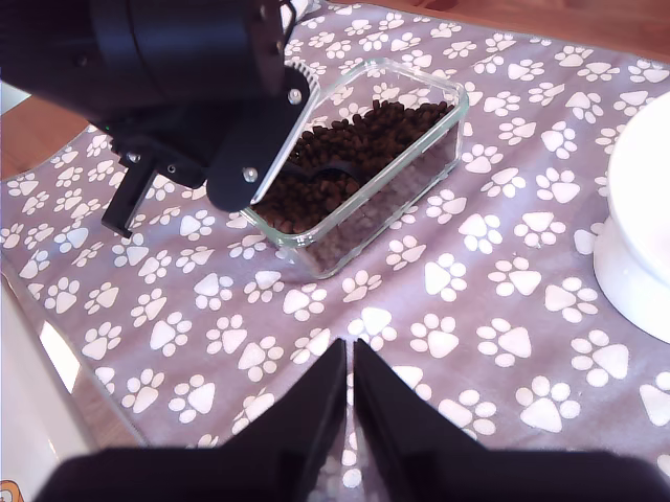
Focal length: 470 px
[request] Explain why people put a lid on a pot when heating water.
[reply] A lid traps heat and steam, so the water boils faster.
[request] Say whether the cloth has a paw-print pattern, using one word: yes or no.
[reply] Yes
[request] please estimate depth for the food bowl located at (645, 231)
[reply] Maybe 25.1 centimetres.
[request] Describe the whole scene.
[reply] A black robotic arm reaches into a clear rectangular glass container filled with small brown pellets. The container sits on a greyish-purple cloth covered in white paw prints, with a round white dish at the right edge. Dark gripper fingers point into view from the bottom.
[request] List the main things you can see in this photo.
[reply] Glass container, brown pellets, black robot arm, white bowl, paw-print cloth, gripper fingers
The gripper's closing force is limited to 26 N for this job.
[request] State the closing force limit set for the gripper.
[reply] 26 N
